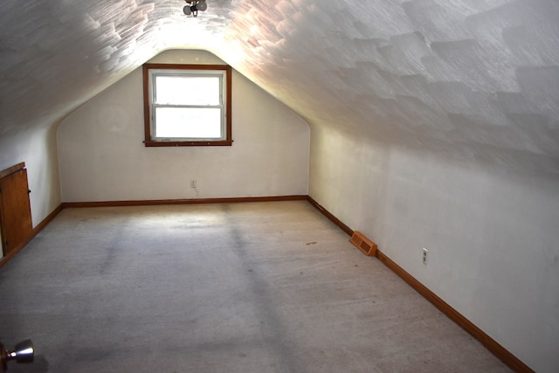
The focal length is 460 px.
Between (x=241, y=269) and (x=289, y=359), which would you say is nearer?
(x=289, y=359)

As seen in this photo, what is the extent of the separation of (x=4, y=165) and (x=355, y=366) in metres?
3.33

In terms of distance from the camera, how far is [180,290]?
3404 millimetres

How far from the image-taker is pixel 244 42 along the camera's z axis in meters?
3.79

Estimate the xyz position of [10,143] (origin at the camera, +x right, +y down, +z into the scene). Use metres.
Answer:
(-2.35, -0.37, 3.99)

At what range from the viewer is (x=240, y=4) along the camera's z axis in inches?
110

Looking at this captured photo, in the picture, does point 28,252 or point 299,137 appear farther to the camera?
point 299,137

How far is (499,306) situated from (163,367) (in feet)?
6.17

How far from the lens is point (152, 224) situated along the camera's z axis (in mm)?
5137

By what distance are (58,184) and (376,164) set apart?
3.92 meters

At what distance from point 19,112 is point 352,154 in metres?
2.98

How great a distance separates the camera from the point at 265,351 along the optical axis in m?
2.60

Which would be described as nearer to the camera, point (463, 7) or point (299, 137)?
point (463, 7)

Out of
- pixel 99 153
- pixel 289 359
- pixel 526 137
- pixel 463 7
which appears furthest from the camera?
pixel 99 153

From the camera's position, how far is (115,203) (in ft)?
19.3

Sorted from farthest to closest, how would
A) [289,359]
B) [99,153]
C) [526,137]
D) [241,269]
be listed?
[99,153] > [241,269] > [289,359] > [526,137]

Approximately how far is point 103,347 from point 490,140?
7.83ft

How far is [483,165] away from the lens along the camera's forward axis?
2.64 metres

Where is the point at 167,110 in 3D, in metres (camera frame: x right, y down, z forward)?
(-1.44, -0.98, 5.86)

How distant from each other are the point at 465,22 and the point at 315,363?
184 cm

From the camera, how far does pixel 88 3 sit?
6.64 feet

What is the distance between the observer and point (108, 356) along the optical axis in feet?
8.27

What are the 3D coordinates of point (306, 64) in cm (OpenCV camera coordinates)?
(19, -85, 317)
